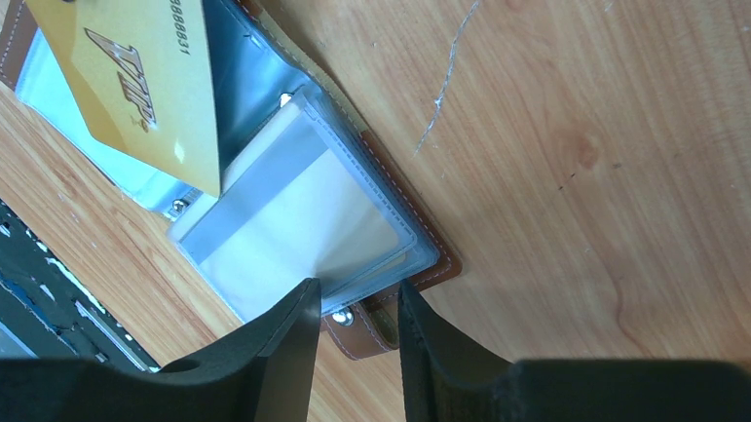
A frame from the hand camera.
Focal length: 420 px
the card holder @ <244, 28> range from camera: 11.4 cm
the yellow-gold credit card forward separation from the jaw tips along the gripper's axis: 2.6 cm
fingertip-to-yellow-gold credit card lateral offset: left 5.9 cm
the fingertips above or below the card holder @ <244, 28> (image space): below
